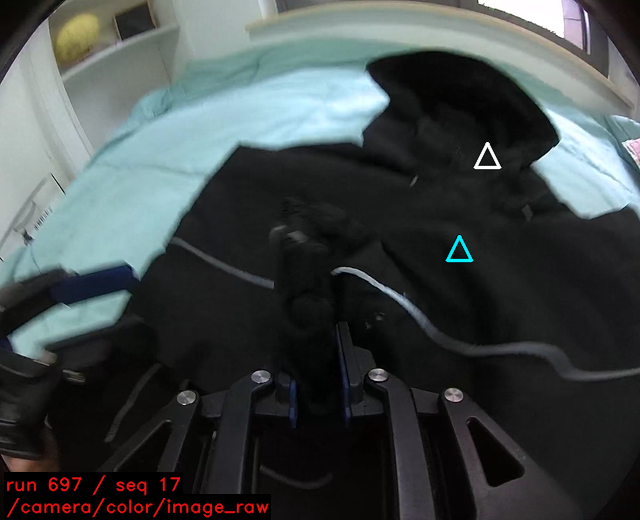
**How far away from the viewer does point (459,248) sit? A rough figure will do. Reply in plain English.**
The camera is separated from point (459,248) by 14 centimetres.

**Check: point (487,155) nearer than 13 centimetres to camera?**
No.

